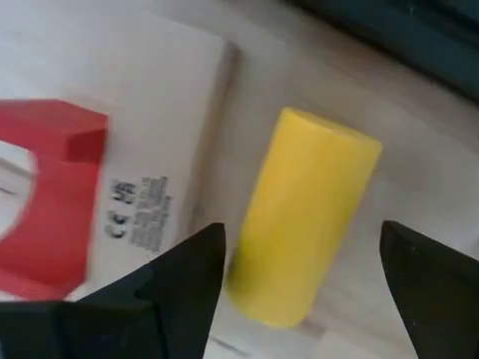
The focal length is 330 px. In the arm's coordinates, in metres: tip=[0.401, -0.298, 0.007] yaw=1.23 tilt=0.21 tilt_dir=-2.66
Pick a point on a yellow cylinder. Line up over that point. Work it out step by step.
Yellow cylinder: at (304, 213)
Where the gripper would land: (303, 236)
Error right in the image ~ 0.002 m
Error up in the image ~ 0.015 m
Image right, in the arm's axes = (cos(yaw), sin(yaw)) = (cos(1.23), sin(1.23)) = (0.334, 0.942)
Image up, in the arm's axes = (-sin(yaw), cos(yaw)) = (-0.942, 0.334)
Move = error right * image right + error up * image up = 0.002 * (0.334, 0.942) + 0.015 * (-0.942, 0.334) = (-0.013, 0.007) m
New position = tip + move = (0.401, -0.298) + (-0.013, 0.007) = (0.388, -0.291) m
Distance to move = sqrt((-0.013)**2 + 0.007**2) = 0.015 m
Lined up before the move (within 0.02 m)? 0.015 < 0.02, so yes
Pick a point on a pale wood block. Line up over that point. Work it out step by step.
Pale wood block: at (165, 150)
Where the gripper would land: (303, 236)
Error right in the image ~ -0.042 m
Error up in the image ~ 0.030 m
Image right, in the arm's axes = (cos(yaw), sin(yaw)) = (cos(1.23), sin(1.23)) = (0.334, 0.942)
Image up, in the arm's axes = (-sin(yaw), cos(yaw)) = (-0.942, 0.334)
Move = error right * image right + error up * image up = -0.042 * (0.334, 0.942) + 0.030 * (-0.942, 0.334) = (-0.042, -0.030) m
New position = tip + move = (0.401, -0.298) + (-0.042, -0.030) = (0.359, -0.328) m
Distance to move = sqrt((-0.042)**2 + (-0.030)**2) = 0.052 m
Lined up before the move (within 0.02 m)? 0.052 >= 0.02, so no
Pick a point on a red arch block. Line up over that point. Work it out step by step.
Red arch block: at (35, 200)
Where the gripper would land: (303, 236)
Error right in the image ~ -0.091 m
Error up in the image ~ 0.011 m
Image right, in the arm's axes = (cos(yaw), sin(yaw)) = (cos(1.23), sin(1.23)) = (0.334, 0.942)
Image up, in the arm's axes = (-sin(yaw), cos(yaw)) = (-0.942, 0.334)
Move = error right * image right + error up * image up = -0.091 * (0.334, 0.942) + 0.011 * (-0.942, 0.334) = (-0.041, -0.082) m
New position = tip + move = (0.401, -0.298) + (-0.041, -0.082) = (0.360, -0.380) m
Distance to move = sqrt((-0.041)**2 + (-0.082)**2) = 0.092 m
Lined up before the move (within 0.02 m)? 0.092 >= 0.02, so no
